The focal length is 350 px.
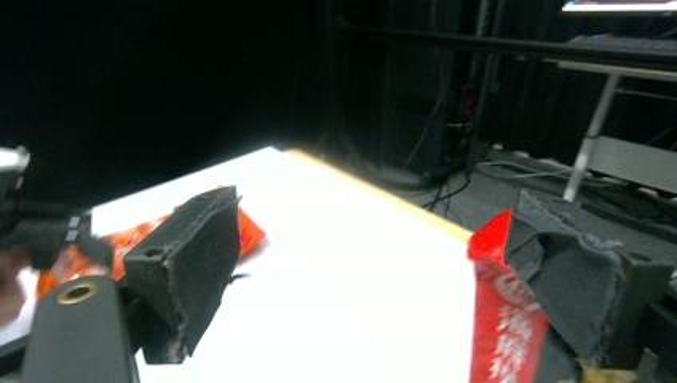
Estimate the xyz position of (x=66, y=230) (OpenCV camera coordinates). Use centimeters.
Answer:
(-23.0, 3.3, 29.2)

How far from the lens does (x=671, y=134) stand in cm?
143.8

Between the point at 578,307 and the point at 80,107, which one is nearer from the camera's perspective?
the point at 578,307

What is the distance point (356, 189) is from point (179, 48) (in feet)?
3.111

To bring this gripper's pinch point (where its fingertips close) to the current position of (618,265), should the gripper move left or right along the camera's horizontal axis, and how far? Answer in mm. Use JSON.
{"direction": "right", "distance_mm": 44}

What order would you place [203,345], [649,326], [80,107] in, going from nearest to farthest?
[649,326] → [203,345] → [80,107]

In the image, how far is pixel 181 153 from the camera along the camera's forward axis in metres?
1.320

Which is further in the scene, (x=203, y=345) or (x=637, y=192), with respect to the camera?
(x=637, y=192)

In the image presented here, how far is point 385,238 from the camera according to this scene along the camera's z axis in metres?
0.491

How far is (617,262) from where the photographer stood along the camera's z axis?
0.211 feet

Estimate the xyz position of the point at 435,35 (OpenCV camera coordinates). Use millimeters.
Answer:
(322, -514, 1132)

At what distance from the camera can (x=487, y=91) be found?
1.490 m

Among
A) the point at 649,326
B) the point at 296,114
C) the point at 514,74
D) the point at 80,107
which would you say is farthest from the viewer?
the point at 514,74

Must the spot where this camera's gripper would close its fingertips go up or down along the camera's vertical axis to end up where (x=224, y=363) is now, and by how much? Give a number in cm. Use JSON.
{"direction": "down", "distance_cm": 15.7}

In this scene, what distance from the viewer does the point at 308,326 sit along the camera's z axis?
0.367 metres

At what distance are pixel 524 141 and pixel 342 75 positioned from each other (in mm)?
1219

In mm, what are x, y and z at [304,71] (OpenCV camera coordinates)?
(-149, -553, 1578)

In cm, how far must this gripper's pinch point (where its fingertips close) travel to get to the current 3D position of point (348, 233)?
39.1

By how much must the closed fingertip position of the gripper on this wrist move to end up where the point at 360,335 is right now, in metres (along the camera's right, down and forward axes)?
(0.015, 0.140, 0.243)

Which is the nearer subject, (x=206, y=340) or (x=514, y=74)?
(x=206, y=340)

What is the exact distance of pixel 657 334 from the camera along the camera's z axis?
0.062 meters

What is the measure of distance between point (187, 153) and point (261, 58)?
0.485m

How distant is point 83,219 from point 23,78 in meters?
0.941

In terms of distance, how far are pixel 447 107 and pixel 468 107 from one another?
1.117 ft

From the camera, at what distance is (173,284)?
0.220ft

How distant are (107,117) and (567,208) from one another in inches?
51.92

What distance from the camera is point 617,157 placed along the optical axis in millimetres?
1382
